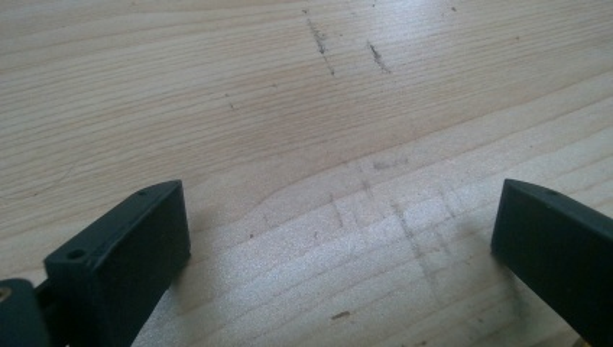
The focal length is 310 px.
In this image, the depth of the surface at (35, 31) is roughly 14.0 centimeters.
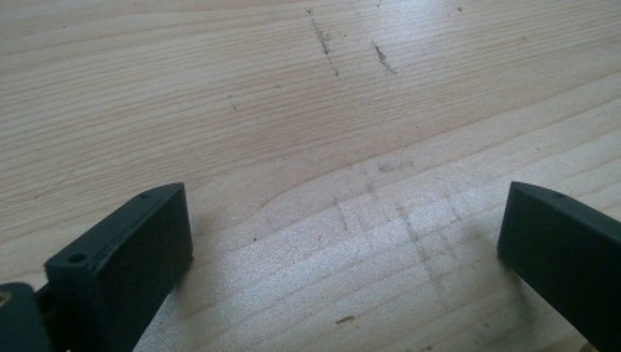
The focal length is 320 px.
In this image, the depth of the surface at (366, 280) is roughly 9.3 centimeters.
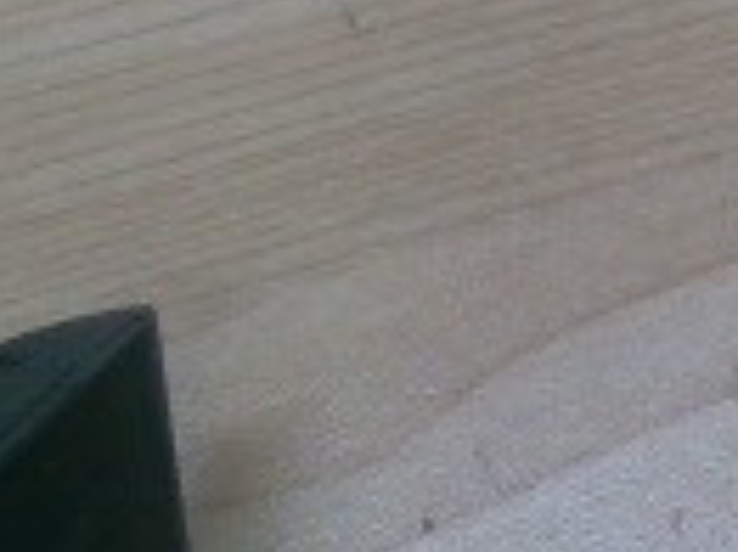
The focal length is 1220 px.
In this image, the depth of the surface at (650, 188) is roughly 10.9 centimeters.
